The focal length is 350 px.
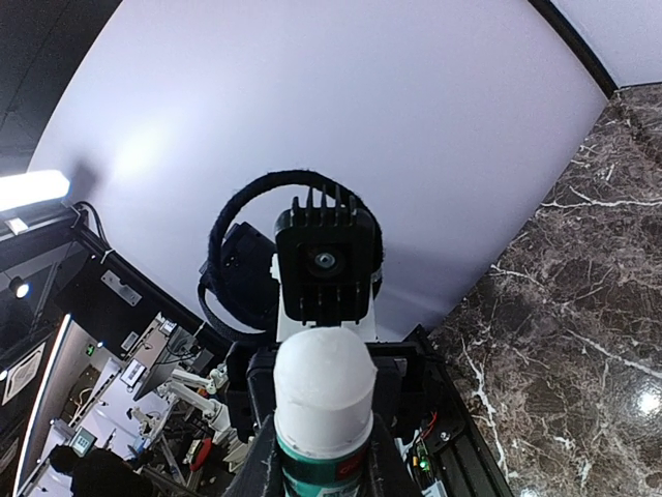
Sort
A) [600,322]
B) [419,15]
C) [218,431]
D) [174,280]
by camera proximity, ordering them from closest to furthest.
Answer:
[600,322] → [419,15] → [174,280] → [218,431]

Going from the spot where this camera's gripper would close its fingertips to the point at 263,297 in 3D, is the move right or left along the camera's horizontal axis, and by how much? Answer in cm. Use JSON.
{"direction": "left", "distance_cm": 3.9}

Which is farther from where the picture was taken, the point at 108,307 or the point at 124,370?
the point at 124,370

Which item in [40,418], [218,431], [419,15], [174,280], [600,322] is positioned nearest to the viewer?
[600,322]

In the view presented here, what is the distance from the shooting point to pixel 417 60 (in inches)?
23.00

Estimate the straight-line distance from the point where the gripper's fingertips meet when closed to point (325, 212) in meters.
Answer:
0.072

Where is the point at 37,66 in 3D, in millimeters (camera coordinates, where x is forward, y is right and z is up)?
(1999, -2338, 1499)

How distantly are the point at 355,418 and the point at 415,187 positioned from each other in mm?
621

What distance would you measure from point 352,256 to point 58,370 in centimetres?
607.4

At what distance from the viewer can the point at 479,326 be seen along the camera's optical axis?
55.9 cm

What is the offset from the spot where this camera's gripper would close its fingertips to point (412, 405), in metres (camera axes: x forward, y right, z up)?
(0.075, 0.047, -0.029)

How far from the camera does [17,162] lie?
2.385 m

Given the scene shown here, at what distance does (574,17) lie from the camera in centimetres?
50.8

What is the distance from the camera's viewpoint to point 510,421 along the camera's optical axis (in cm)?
37.3

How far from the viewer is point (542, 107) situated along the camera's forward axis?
23.85 inches

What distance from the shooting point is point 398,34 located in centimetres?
57.1

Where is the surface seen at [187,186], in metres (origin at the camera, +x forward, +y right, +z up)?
(0.634, -0.254, 0.118)

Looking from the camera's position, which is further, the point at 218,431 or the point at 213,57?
the point at 218,431

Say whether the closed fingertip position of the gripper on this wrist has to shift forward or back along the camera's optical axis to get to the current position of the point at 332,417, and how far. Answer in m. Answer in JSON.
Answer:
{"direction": "back", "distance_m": 0.032}

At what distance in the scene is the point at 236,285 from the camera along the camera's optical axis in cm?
22.7

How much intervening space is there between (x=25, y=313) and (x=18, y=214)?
4.513m

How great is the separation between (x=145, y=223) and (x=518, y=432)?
0.721 meters

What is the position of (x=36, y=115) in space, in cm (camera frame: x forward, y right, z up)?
(232.3, -256.7, 120.2)

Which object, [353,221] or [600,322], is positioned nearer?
[353,221]

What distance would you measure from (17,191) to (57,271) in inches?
165.31

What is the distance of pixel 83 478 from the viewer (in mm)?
1626
